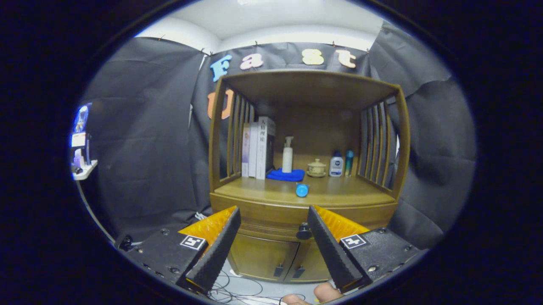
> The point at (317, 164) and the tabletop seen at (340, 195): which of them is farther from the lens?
The point at (317, 164).
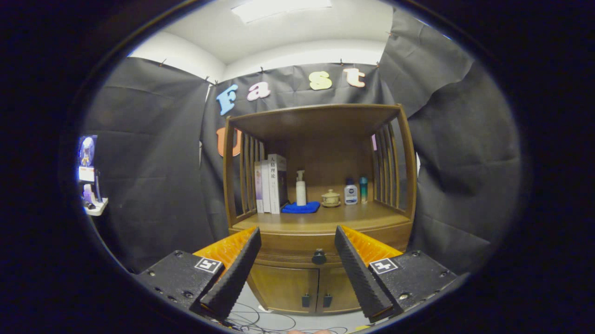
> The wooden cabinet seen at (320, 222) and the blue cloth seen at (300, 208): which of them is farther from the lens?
The blue cloth.
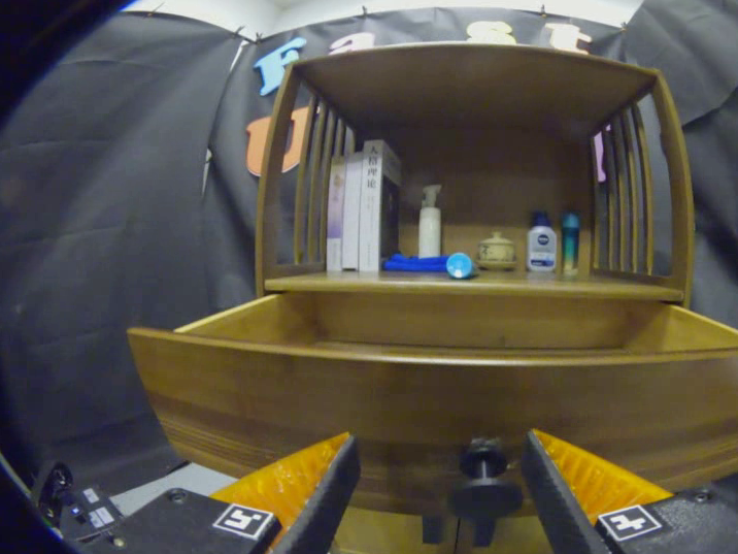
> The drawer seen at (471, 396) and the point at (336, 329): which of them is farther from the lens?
The point at (336, 329).
